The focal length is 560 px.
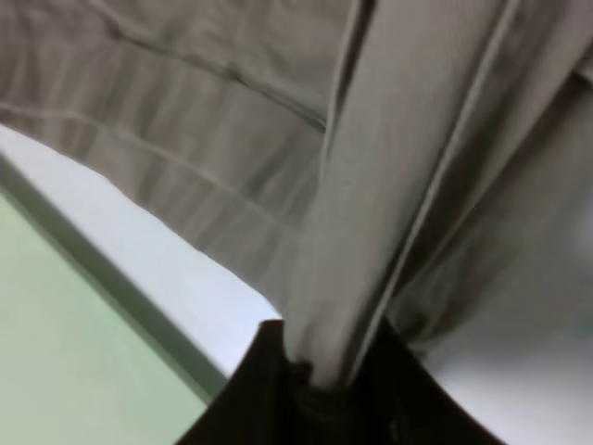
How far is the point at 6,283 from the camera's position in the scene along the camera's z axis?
255 millimetres

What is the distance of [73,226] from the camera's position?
24.7 cm

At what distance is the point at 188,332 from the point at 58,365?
0.208 feet

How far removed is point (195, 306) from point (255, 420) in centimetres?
15.0

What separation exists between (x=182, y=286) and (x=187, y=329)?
0.018 meters

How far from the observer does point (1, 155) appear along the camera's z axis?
26.0 centimetres

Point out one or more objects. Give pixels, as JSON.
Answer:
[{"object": "cloth", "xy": [399, 185]}]

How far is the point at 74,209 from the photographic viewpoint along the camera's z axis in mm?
248

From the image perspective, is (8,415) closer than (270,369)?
No

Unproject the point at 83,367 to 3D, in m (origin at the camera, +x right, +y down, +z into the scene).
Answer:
(-0.093, 0.060, 0.241)

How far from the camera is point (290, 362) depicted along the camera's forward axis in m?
0.103

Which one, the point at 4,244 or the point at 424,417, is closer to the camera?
the point at 424,417

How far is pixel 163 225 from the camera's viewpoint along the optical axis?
23.6 cm

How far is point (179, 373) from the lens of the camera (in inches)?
8.96

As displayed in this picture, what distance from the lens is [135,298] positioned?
0.235m

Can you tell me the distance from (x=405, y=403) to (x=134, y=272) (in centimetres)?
17.3

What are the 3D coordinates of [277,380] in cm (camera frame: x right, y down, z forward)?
(-0.4, 2.6, 9.7)
